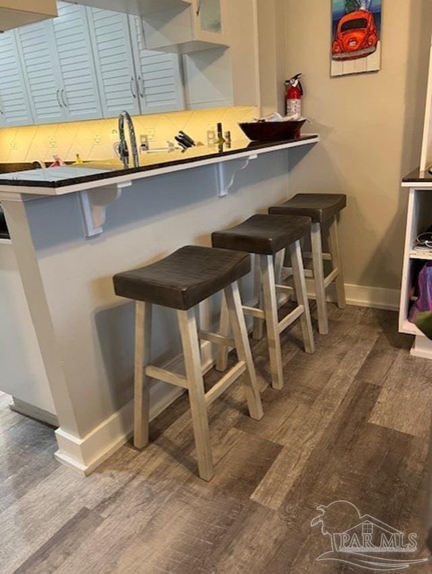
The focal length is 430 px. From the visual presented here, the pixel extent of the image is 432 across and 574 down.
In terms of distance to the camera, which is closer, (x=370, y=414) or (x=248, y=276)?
(x=370, y=414)

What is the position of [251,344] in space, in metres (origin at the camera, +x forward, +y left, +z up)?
(2.50, -0.21, -0.34)

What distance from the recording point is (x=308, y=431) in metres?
1.78

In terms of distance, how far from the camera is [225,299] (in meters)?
1.72

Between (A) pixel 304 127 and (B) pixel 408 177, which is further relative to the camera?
(A) pixel 304 127

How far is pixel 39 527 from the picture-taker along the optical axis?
56.6 inches

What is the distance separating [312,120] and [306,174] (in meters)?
0.34

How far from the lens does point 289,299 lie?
300cm

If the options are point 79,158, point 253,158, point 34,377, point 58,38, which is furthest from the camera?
point 79,158

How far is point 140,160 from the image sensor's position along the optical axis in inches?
66.3

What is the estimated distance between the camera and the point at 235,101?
2537 millimetres

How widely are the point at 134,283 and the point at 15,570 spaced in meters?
0.95

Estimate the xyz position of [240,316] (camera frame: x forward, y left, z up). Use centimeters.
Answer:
(172, -10, -12)

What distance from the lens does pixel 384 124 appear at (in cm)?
247

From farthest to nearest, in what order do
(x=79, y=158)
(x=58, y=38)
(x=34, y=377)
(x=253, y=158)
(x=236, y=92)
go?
(x=79, y=158) → (x=58, y=38) → (x=236, y=92) → (x=253, y=158) → (x=34, y=377)

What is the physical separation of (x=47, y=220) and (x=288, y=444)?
1237mm

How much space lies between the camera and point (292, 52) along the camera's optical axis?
8.64 feet

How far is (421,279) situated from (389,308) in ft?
2.35

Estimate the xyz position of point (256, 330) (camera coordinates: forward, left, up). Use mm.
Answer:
(2541, -243, -257)

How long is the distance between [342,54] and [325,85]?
0.19m

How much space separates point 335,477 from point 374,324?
1.29 metres

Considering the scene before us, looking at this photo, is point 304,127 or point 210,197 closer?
point 210,197

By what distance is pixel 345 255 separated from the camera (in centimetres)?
288
